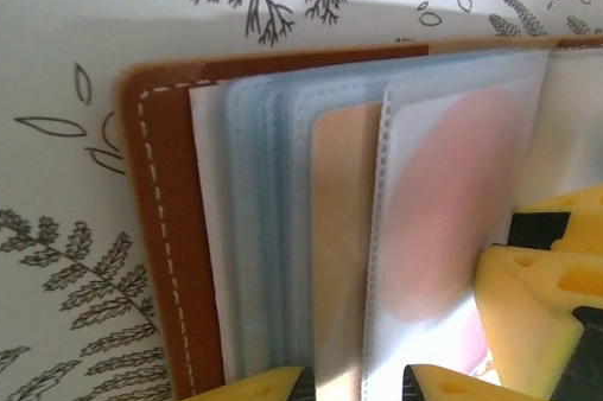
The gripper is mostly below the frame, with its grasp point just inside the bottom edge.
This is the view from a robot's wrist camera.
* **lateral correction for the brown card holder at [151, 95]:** 3 cm to the left
